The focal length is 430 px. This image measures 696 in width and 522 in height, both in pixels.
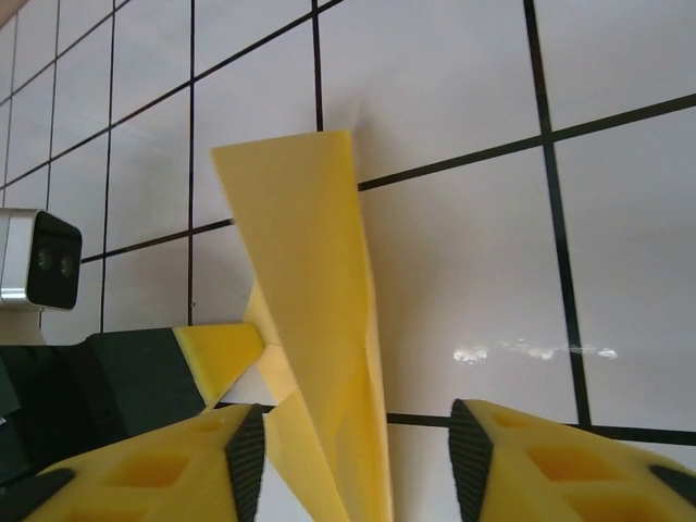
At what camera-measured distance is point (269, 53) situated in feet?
0.777

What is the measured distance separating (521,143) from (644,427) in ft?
0.335

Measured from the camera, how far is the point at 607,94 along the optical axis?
14.4 centimetres

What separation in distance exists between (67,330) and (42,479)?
0.322m

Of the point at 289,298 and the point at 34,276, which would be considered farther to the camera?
the point at 34,276

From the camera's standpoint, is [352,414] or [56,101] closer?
[352,414]

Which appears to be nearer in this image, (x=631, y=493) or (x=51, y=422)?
(x=631, y=493)

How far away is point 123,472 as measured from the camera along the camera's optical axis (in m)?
0.065

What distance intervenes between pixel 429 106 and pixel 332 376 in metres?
0.117

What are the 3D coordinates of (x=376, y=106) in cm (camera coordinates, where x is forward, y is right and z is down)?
(19.4, 1.3, -7.2)

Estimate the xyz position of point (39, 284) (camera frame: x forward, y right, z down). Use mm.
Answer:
(187, -135, 8)

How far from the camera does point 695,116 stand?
130 mm

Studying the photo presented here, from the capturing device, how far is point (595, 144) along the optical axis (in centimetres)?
14.4

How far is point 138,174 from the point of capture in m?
0.298

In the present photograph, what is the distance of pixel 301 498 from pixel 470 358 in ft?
0.334

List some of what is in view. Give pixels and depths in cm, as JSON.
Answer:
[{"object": "folded paper", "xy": [310, 295], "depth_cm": 15.5}]

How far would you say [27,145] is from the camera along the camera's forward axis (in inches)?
16.31

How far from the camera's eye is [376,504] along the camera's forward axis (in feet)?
0.549
